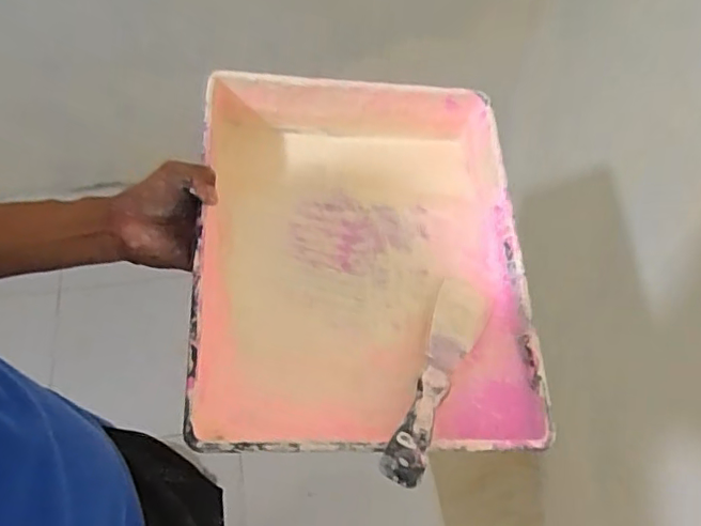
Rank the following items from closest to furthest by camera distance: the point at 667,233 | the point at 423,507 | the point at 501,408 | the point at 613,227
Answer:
the point at 501,408 < the point at 667,233 < the point at 613,227 < the point at 423,507

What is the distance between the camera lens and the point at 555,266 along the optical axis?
1.09 m

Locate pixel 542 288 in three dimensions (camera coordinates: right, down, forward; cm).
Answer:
(35.4, 4.6, 111.6)

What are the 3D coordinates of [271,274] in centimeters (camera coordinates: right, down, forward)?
(-7.0, 1.0, 53.5)

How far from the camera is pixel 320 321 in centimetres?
51.9

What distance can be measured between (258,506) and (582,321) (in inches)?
29.10

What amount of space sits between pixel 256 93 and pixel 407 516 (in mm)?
942

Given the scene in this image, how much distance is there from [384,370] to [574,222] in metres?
0.66

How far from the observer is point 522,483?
1344 mm

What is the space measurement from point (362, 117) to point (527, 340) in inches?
10.94

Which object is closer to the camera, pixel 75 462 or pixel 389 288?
pixel 75 462

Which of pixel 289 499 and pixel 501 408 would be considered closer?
pixel 501 408

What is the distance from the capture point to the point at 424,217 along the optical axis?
23.32 inches

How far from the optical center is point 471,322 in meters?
0.53

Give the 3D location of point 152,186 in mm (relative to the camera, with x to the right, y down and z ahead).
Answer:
(-164, -63, 499)

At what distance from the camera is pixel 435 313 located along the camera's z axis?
0.53 metres

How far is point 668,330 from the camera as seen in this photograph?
2.935 feet

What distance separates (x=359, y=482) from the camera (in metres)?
1.24

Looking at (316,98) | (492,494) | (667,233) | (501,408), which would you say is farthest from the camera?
(492,494)

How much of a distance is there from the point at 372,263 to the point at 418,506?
832 mm

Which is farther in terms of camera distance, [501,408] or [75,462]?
[501,408]

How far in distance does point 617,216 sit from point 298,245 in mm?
621

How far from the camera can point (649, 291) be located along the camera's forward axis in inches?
36.75
